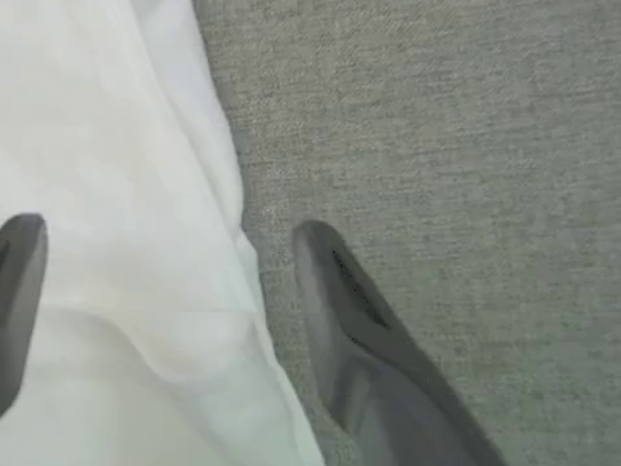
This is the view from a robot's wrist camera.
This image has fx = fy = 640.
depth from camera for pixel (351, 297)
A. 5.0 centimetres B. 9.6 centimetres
B
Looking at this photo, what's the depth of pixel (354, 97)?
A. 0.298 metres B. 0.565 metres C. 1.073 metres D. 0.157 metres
D
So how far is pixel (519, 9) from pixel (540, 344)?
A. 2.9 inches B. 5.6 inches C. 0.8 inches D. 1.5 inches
A
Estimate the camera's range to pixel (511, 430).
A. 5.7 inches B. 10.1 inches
A
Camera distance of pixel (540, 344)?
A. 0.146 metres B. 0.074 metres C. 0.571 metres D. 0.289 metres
A
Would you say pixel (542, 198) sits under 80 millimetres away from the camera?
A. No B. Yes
A
